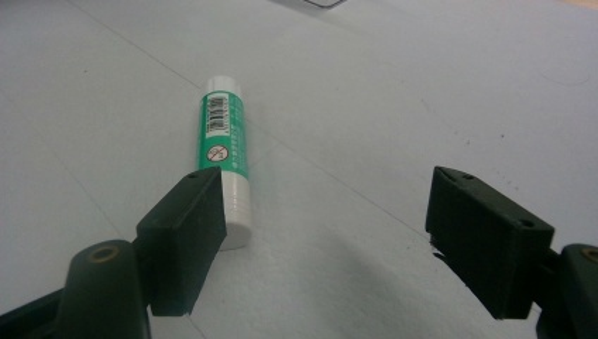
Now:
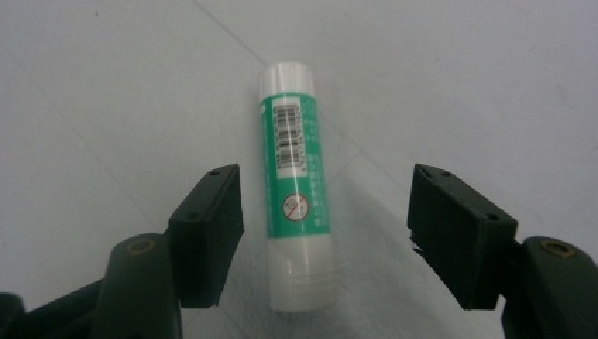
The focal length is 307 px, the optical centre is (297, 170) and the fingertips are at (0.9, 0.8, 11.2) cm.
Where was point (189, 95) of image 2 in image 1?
[148, 114]
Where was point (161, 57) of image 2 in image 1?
[130, 93]
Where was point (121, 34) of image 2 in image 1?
[101, 81]
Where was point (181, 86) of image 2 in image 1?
[142, 109]
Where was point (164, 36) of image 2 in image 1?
[135, 82]
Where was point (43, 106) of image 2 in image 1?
[20, 124]
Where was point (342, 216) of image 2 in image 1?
[263, 185]
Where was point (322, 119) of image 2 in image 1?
[250, 123]
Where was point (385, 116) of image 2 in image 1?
[299, 121]
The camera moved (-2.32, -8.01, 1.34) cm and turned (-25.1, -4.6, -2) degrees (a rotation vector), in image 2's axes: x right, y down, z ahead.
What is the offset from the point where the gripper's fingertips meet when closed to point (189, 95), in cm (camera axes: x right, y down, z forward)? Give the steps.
Match in image 1: (148, 114)
Lens distortion: small
Without the rotation = (148, 114) rotated by (25.1, 4.6, 2) degrees = (156, -49)
Disparity in y = -49 − 95 = -144 px
Pixels from centre = -49 − 170 = -219 px
Depth = (focal length × move down − pixels from centre × move ahead) ÷ disparity = (307 × (-8.01) − (-219) × 1.34) ÷ (-144) = (-2459.07 − (-293.46)) ÷ (-144) = -2165.61 ÷ (-144) = 15.0 cm
Right of the camera = (x − centre x) × depth ÷ focal length = (189 − 297) × 15.0 ÷ 307 = -5.3 cm
Down from the camera = (y − centre y) × depth ÷ focal length = (95 − 170) × 15.0 ÷ 307 = -3.7 cm
Offset = (right, down, depth) − fingertips = (-5.3, -3.7, 15.0) − (0.9, 0.8, 11.2) = (-6.2, -4.5, 3.8) cm
Between the fingers? no
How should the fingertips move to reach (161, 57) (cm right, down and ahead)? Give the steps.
Match in image 1: (130, 93)
Lens distortion: small
Without the rotation = (130, 93) rotated by (25.1, 4.6, 2) degrees = (130, -79)
Disparity in y = -79 − 57 = -136 px
Pixels from centre = -79 − 170 = -249 px
Depth = (focal length × move down − pixels from centre × move ahead) ÷ disparity = (307 × (-8.01) − (-249) × 1.34) ÷ (-136) = (-2459.07 − (-333.66)) ÷ (-136) = -2125.41 ÷ (-136) = 15.6 cm
Right of the camera = (x − centre x) × depth ÷ focal length = (161 − 297) × 15.6 ÷ 307 = -6.9 cm
Down from the camera = (y − centre y) × depth ÷ focal length = (57 − 170) × 15.6 ÷ 307 = -5.7 cm
Offset = (right, down, depth) − fingertips = (-6.9, -5.7, 15.6) − (0.9, 0.8, 11.2) = (-7.8, -6.5, 4.4) cm
Between the fingers? no
